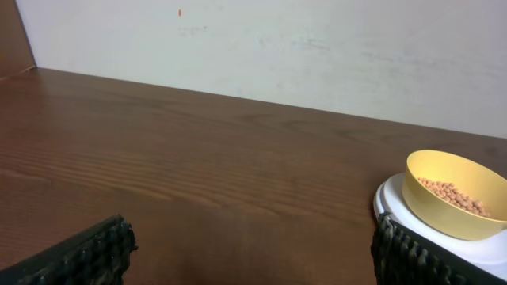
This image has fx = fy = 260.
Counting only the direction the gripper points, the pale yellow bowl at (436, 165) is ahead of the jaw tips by 0.22 m.
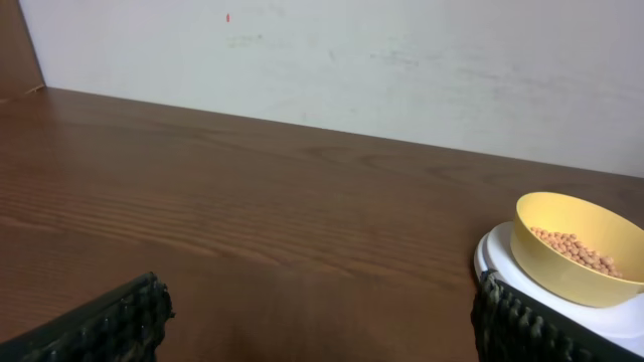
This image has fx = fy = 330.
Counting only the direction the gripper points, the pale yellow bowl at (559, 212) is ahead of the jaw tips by 0.22 m.
